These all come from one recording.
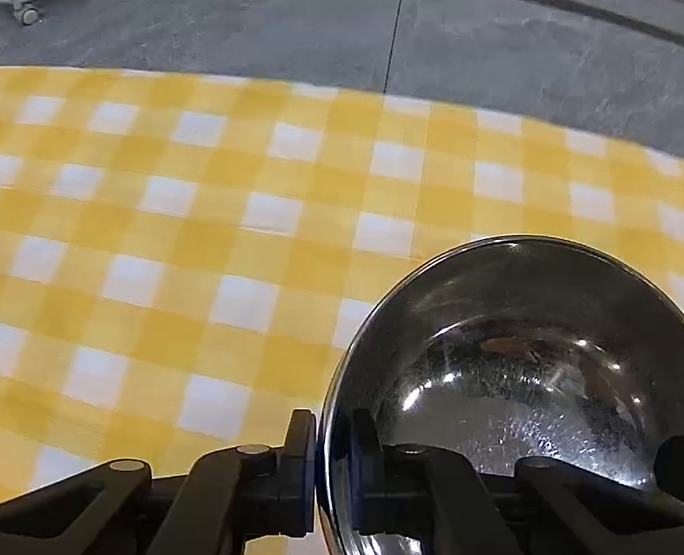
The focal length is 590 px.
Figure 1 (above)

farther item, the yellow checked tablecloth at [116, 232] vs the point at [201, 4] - the point at [201, 4]
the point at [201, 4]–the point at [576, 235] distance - 103.3 cm
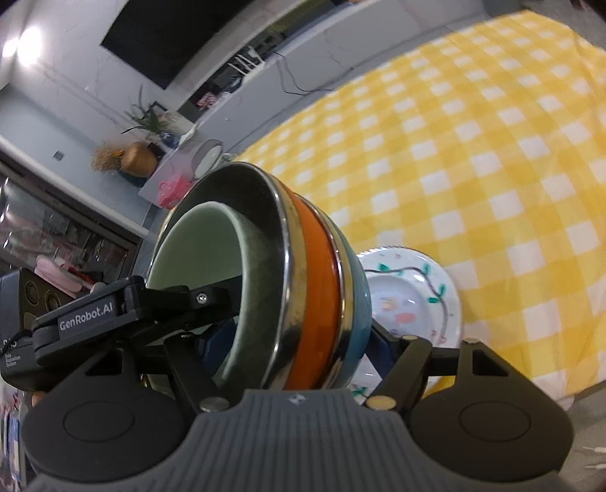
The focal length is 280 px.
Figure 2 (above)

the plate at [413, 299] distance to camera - 22.7 cm
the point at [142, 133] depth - 208.1 cm
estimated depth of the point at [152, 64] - 147.6 cm
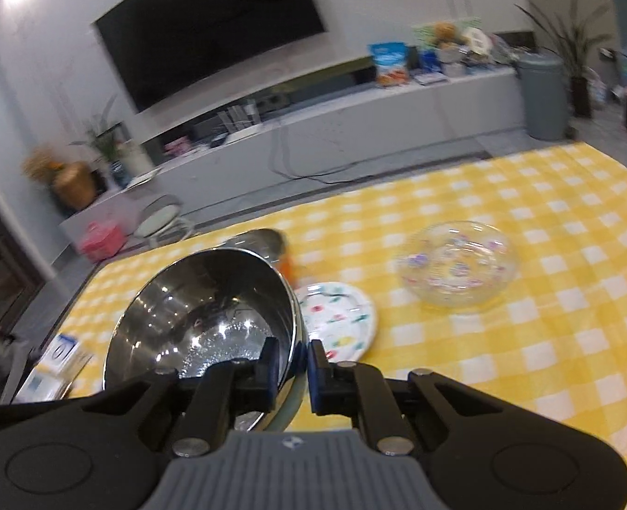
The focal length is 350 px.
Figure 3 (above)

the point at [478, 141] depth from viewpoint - 155.1 cm
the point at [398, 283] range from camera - 41.2 cm
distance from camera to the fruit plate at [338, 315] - 39.4 cm
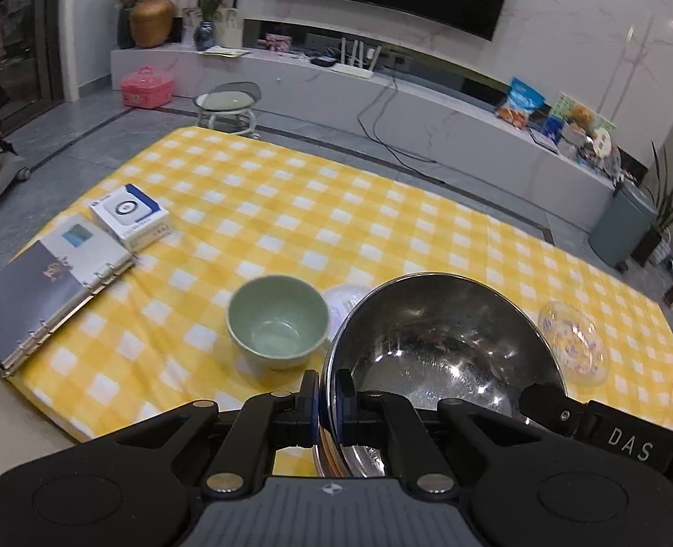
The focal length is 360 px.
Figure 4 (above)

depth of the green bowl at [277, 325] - 36.7 cm
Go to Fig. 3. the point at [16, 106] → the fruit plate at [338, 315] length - 301.8 cm
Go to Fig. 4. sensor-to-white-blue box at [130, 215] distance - 41.3 cm
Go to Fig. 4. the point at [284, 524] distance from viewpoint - 4.7 cm
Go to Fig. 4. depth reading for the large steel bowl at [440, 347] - 18.7 cm
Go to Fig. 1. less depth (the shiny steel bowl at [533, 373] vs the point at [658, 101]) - the shiny steel bowl at [533, 373]
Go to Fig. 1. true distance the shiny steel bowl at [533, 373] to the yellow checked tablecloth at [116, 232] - 23.8 cm
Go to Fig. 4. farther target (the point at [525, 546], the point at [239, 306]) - the point at [239, 306]
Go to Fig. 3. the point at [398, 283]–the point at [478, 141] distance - 148.5 cm
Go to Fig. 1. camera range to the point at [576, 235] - 33.1 cm
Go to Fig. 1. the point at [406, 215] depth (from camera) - 33.1 cm
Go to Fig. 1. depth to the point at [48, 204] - 32.3 cm
